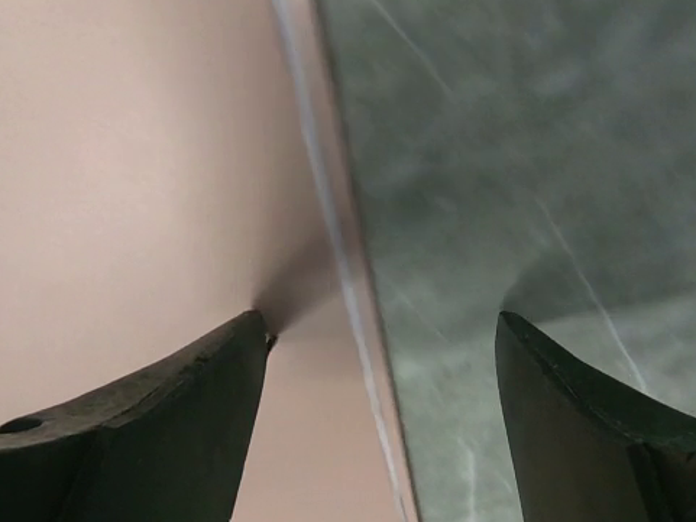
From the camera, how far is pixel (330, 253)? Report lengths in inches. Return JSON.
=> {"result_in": 5.7}
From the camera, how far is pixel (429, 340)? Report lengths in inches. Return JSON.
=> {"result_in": 6.2}
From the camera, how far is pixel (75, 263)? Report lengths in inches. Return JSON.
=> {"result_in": 6.2}
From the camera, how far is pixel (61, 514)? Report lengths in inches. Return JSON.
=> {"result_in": 2.5}
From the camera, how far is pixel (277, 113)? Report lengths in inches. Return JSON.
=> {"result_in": 4.8}
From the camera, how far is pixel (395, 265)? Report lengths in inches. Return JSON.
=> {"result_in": 5.6}
